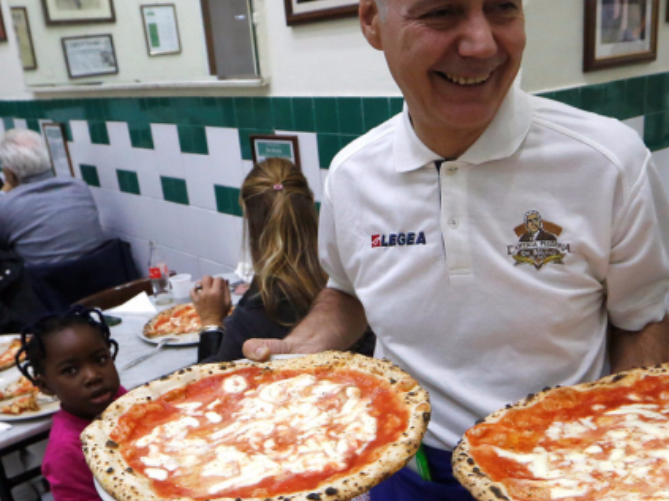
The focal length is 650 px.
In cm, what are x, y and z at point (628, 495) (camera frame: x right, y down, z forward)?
(41, 34, 89)

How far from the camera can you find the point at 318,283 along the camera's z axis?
6.38 ft

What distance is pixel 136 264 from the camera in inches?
148

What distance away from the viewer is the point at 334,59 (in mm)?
2164

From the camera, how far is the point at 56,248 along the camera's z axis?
3402mm

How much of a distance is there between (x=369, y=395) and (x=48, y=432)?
1.27m

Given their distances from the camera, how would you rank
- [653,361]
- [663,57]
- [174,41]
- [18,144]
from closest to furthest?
[653,361] → [663,57] → [174,41] → [18,144]

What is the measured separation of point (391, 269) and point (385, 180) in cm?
17

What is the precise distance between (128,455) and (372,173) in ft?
2.26

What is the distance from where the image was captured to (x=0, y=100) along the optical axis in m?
4.59

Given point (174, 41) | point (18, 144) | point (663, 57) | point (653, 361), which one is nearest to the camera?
point (653, 361)

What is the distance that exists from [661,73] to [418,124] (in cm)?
141

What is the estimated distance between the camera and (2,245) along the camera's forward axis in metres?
3.45

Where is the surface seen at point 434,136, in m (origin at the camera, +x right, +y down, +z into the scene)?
(0.18, -0.21, 1.17)

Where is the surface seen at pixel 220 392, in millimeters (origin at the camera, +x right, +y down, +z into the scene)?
(-233, 292, 1345)

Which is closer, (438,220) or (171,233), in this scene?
(438,220)

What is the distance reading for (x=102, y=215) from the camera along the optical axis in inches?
153

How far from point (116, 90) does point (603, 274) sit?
2.87m

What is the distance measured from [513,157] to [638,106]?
4.04 ft

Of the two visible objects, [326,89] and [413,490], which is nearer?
[413,490]

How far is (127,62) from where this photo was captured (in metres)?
3.30

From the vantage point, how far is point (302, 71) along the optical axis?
2.30m

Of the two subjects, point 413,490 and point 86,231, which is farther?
point 86,231
